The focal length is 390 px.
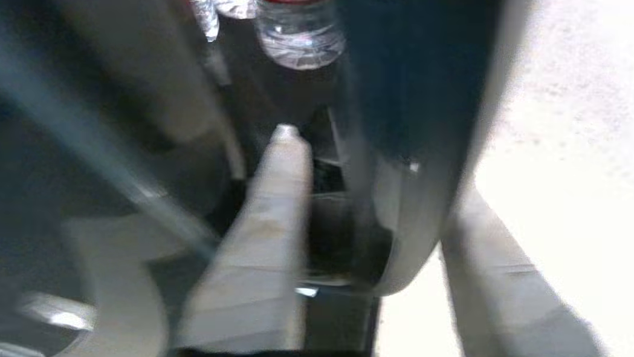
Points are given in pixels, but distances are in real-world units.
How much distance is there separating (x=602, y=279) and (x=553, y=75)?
0.14m

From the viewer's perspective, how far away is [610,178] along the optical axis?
219 millimetres

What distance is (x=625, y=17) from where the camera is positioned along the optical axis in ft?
0.90

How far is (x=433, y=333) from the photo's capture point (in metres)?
0.19

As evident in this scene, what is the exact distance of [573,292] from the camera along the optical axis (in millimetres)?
195

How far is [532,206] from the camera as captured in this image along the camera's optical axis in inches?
8.50

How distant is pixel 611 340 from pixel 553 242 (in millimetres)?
55

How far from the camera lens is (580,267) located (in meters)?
0.20

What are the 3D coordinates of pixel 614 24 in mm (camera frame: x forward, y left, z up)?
(272, -217, 112)

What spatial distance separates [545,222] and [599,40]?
0.504ft

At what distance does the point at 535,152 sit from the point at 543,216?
0.137ft

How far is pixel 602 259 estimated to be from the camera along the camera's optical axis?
0.653 ft

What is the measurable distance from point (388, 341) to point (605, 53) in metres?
0.25

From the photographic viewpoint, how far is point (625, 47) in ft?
0.86

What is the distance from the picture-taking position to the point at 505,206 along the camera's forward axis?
219mm

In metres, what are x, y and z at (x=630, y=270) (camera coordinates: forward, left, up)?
(0.195, -0.166, -0.049)

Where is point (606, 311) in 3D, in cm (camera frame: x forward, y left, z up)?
(18.8, -14.7, -6.8)
